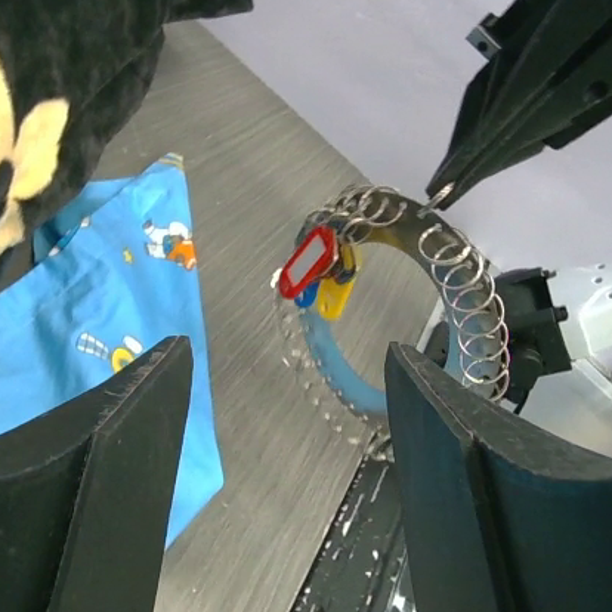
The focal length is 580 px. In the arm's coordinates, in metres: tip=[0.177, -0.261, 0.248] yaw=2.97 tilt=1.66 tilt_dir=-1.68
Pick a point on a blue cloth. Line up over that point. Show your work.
Blue cloth: pixel (111, 289)
Where the gripper would land: (46, 600)
Error right in the image ~ -0.021 m, after correcting for the viewing angle (in raw pixels, the point is right of the landing spot)
Error up in the image ~ 0.179 m
Image right, in the arm's axes = (cos(yaw), sin(yaw)) = (cos(2.97), sin(2.97)) = (-0.985, 0.171)
Image up, in the arm's axes = (-sin(yaw), cos(yaw)) = (-0.171, -0.985)
Move = error right * image right + error up * image up = -0.021 * (-0.985, 0.171) + 0.179 * (-0.171, -0.985) = (-0.010, -0.180) m
Target = tip + move = (0.177, -0.261) + (-0.010, -0.180) = (0.167, -0.441) m
Distance to move = sqrt((-0.010)**2 + (-0.180)**2) = 0.180 m
Lined up already (within 0.02 m)? 0.180 >= 0.02, so no
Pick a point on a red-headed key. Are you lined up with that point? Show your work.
Red-headed key: pixel (315, 256)
Where the gripper would land: (46, 600)
Error right in the image ~ 0.053 m
Error up in the image ~ 0.127 m
Image right, in the arm's axes = (cos(yaw), sin(yaw)) = (cos(2.97), sin(2.97)) = (-0.985, 0.171)
Image up, in the arm's axes = (-sin(yaw), cos(yaw)) = (-0.171, -0.985)
Move = error right * image right + error up * image up = 0.053 * (-0.985, 0.171) + 0.127 * (-0.171, -0.985) = (-0.074, -0.116) m
Target = tip + move = (0.177, -0.261) + (-0.074, -0.116) = (0.103, -0.377) m
Distance to move = sqrt((-0.074)**2 + (-0.116)**2) = 0.138 m
Lined up (within 0.02 m)? 0.138 >= 0.02, so no
